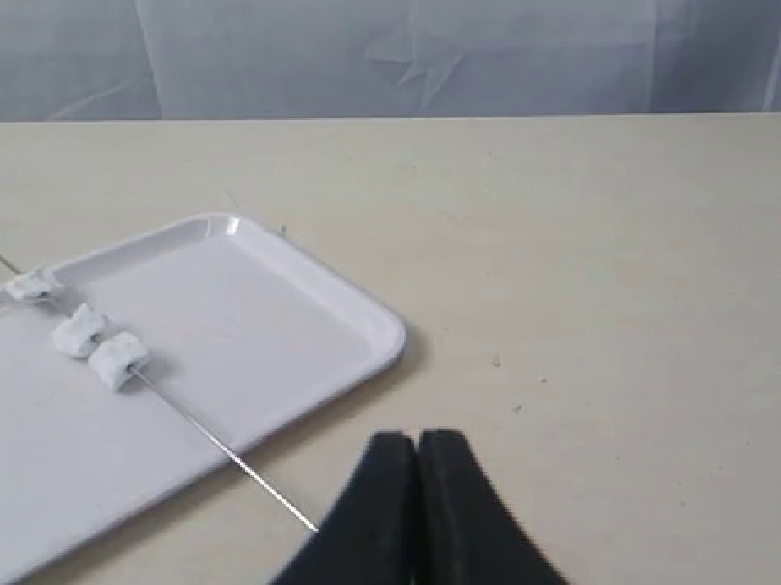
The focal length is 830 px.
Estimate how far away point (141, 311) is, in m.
0.453
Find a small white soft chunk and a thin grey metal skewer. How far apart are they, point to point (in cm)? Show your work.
Small white soft chunk: at (122, 354), depth ≈ 41.9 cm
Thin grey metal skewer: at (166, 398), depth ≈ 39.3 cm
Offset across the image ≈ 3.5 cm
Depth offset = 41.9 - 39.3 = 2.6 cm
Distance = √(offset across the image² + depth offset²) = √(3.5² + 2.6²) = 4.4 cm
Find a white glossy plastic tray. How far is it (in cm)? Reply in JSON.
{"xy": [16, 457], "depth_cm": 36.3}
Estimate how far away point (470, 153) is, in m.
0.615
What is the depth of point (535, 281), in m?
0.472
